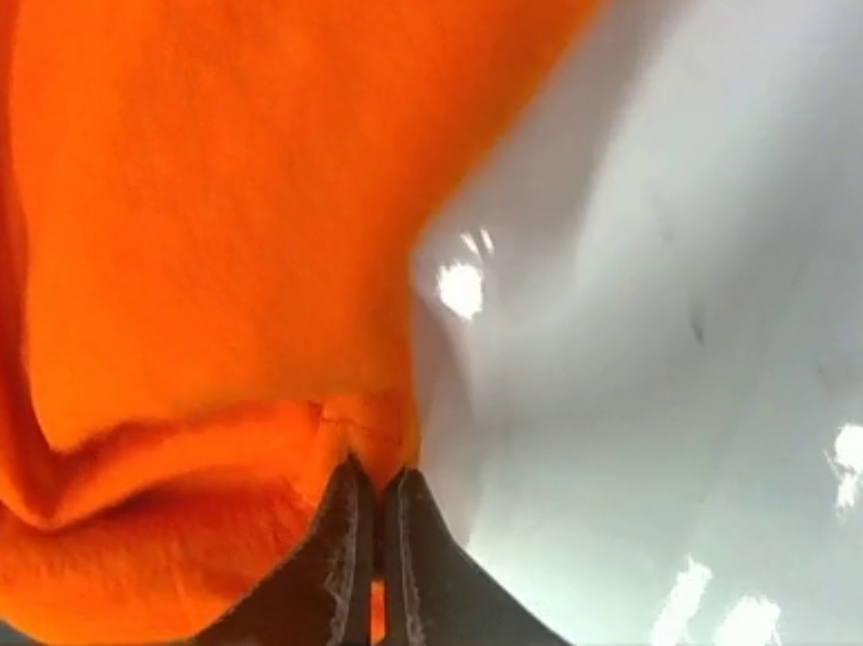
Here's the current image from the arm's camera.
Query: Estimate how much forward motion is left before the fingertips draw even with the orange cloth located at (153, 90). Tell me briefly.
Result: Something like 2 centimetres.
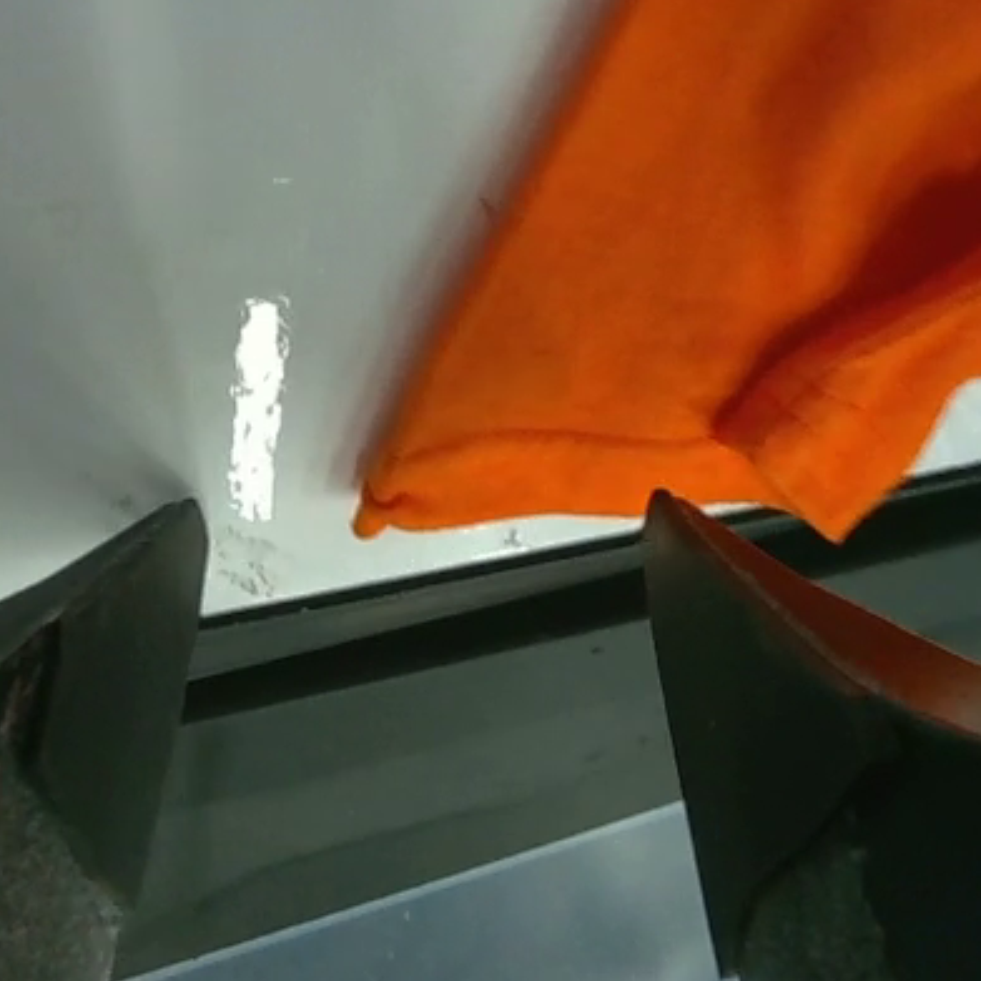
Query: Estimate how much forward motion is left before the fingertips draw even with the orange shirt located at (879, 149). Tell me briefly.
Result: Something like 3 centimetres.
